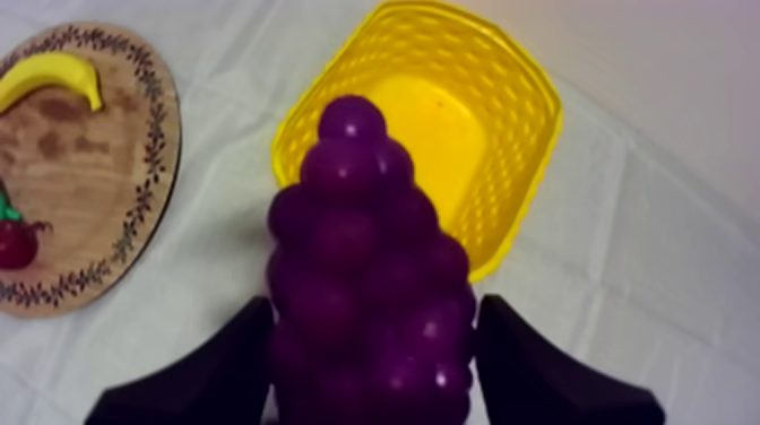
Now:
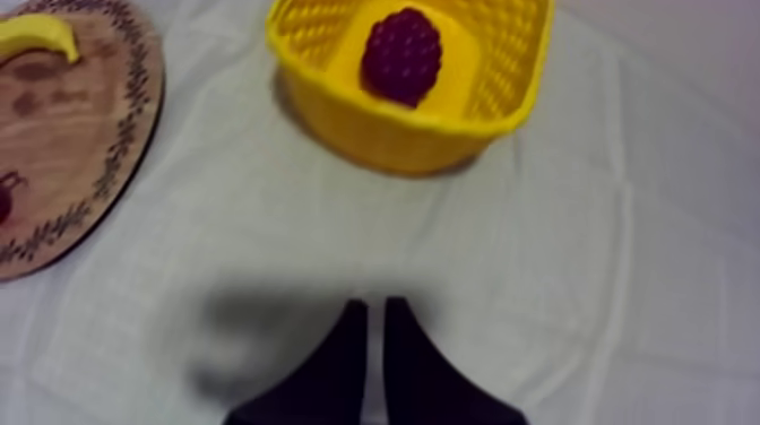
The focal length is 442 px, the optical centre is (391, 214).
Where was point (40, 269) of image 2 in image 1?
[62, 314]
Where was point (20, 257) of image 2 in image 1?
[47, 301]
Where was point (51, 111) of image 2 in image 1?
[74, 158]
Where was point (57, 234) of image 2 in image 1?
[79, 287]
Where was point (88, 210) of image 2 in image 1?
[108, 271]
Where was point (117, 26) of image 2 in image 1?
[138, 77]
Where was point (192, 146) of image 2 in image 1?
[203, 220]
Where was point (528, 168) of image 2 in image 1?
[508, 272]
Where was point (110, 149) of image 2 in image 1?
[128, 213]
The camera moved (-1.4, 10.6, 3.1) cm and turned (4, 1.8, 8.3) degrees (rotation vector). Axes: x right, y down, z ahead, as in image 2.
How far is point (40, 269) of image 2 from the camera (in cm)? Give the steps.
Same point in image 1: (62, 314)
Lens distortion: too large to triangulate
Depth by eye ≈ 25.6 cm
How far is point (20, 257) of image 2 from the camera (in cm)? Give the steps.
Same point in image 1: (47, 301)
Lens distortion: too large to triangulate
Depth by eye ≈ 24.7 cm
